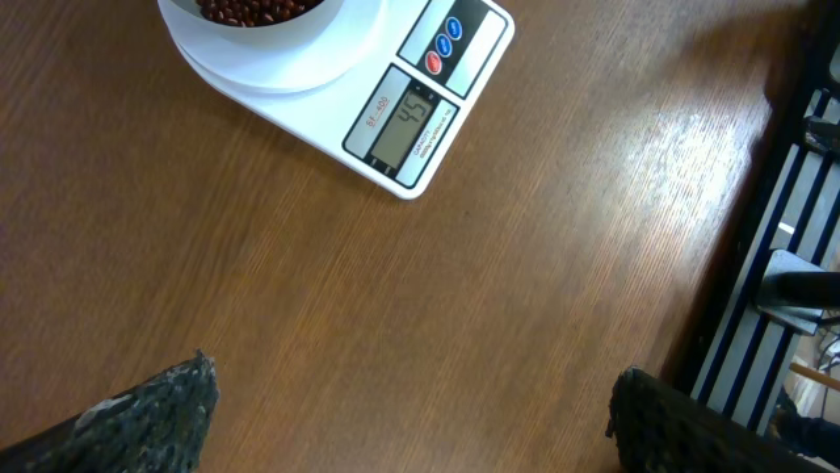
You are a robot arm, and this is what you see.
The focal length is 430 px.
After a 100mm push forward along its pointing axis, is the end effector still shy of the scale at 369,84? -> yes
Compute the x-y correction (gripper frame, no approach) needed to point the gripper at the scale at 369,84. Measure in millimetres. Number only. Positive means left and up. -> +34, +39
